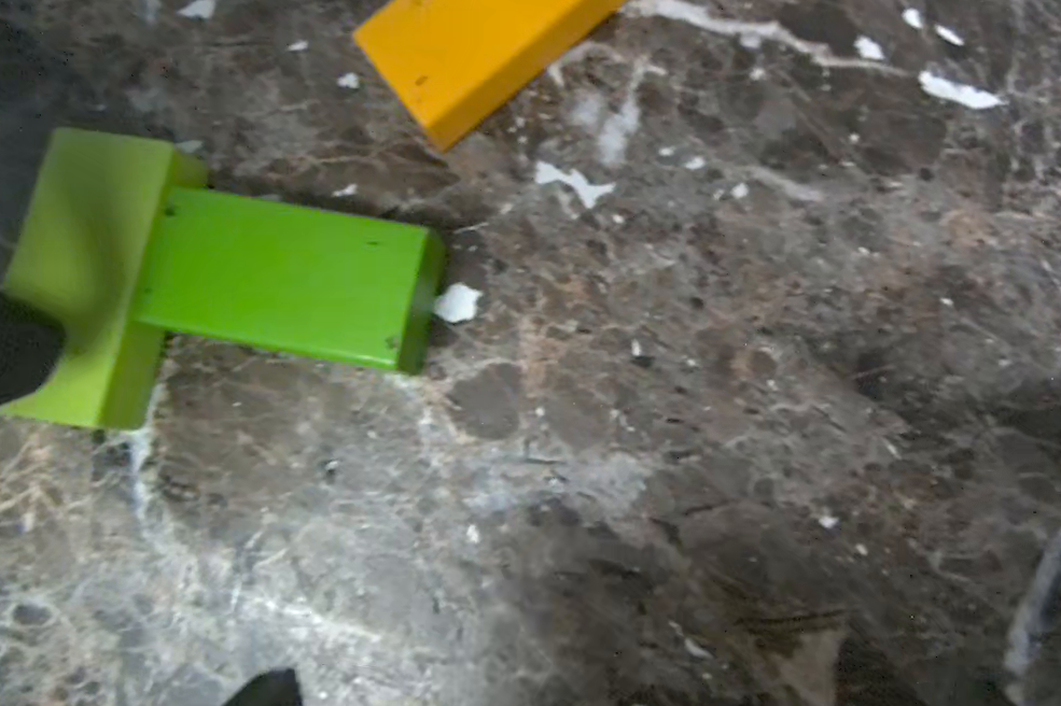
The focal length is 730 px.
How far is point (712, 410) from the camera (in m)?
0.158
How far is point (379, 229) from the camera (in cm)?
15.5
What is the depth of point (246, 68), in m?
0.181
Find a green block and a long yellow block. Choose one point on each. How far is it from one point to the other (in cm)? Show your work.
Green block: pixel (266, 274), depth ≈ 15.4 cm
Long yellow block: pixel (510, 1), depth ≈ 16.4 cm
Offset in the image plane ≈ 7.7 cm
Depth offset = 16.4 - 15.4 = 1.0 cm
Straight-line distance = sqrt(offset in the image plane^2 + depth offset^2) = sqrt(7.7^2 + 1.0^2) = 7.8 cm
